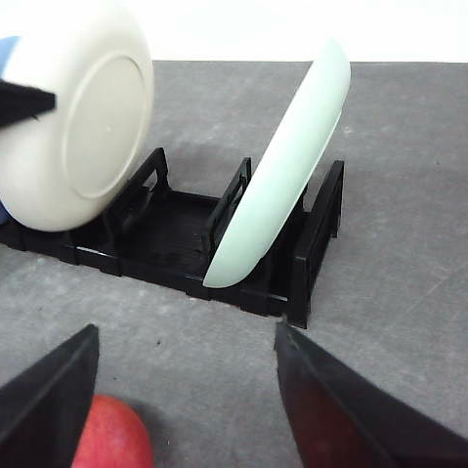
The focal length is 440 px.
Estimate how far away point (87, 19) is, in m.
0.297
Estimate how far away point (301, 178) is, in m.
0.258
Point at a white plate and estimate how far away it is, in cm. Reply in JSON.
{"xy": [299, 141], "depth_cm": 24.4}
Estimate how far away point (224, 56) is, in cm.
75.5
